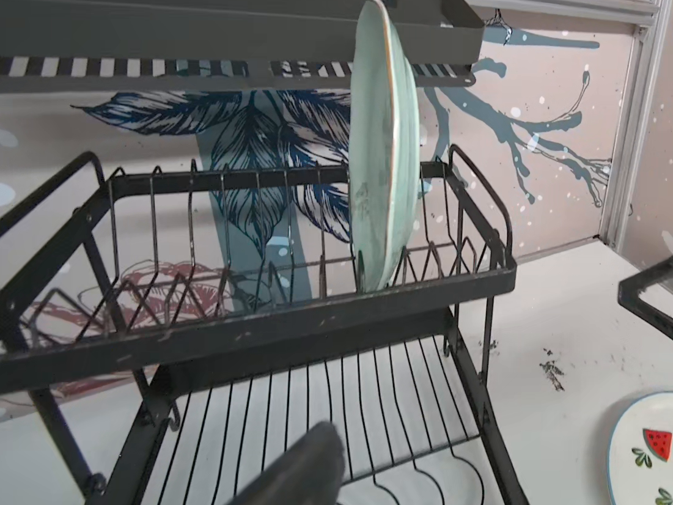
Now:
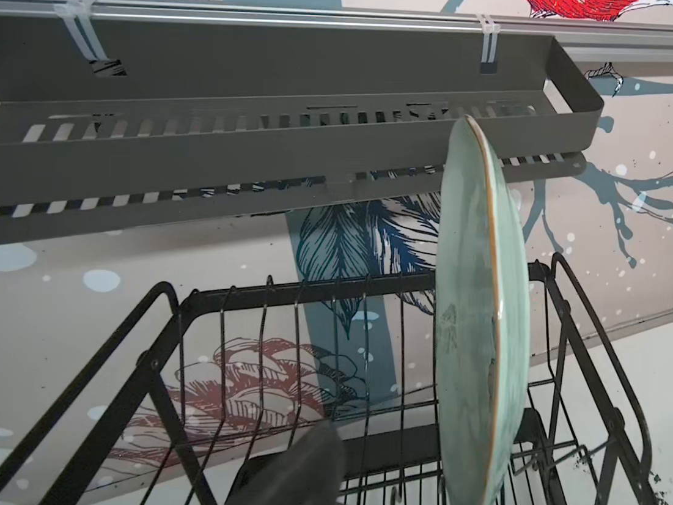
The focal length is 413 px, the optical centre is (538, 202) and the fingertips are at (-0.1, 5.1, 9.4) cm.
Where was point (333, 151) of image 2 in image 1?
[253, 38]
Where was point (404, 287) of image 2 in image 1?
[321, 179]
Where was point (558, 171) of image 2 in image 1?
[452, 82]
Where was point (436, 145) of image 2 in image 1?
[345, 41]
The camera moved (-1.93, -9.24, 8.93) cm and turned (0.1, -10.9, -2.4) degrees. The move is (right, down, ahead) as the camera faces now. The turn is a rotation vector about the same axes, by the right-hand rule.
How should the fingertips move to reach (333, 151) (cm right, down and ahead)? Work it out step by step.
Same point in image 1: (253, 38)
Lens distortion: small, but non-square pixels can throw off triangulation
Estimated depth ≈ 25.5 cm
Right of the camera ≈ -12.7 cm
Down from the camera ≈ -2.9 cm
Offset = (right, down, depth) - fingertips = (-12.7, -2.9, 25.5) - (-0.1, 5.1, 9.4) = (-12.6, -8.0, 16.1) cm
Between the fingers? no
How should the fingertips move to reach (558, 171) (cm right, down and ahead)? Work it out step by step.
Same point in image 1: (452, 82)
Lens distortion: small, but non-square pixels can throw off triangulation
Estimated depth ≈ 34.7 cm
Right of the camera ≈ 1.7 cm
Down from the camera ≈ -2.4 cm
Offset = (right, down, depth) - fingertips = (1.7, -2.4, 34.7) - (-0.1, 5.1, 9.4) = (1.8, -7.5, 25.3) cm
Between the fingers? no
